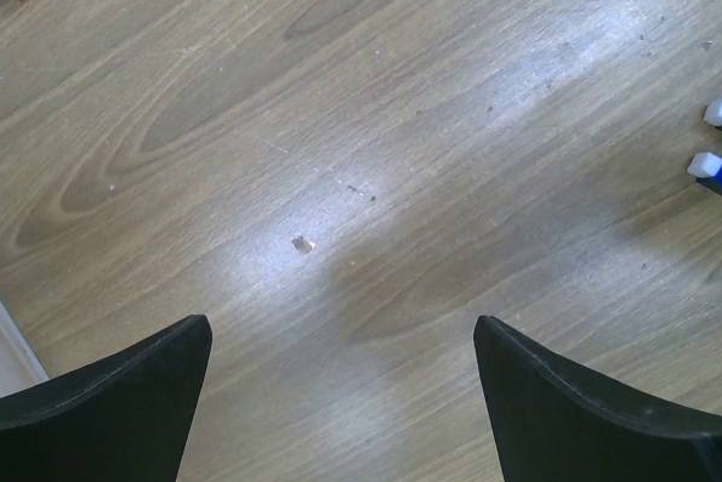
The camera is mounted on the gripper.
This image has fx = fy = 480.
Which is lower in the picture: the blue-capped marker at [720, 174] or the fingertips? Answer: the fingertips
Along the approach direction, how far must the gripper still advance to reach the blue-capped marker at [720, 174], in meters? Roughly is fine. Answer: approx. 0.09 m
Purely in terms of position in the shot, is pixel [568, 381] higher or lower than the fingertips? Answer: lower
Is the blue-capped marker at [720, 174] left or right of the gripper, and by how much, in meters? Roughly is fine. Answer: right by 0.17 m
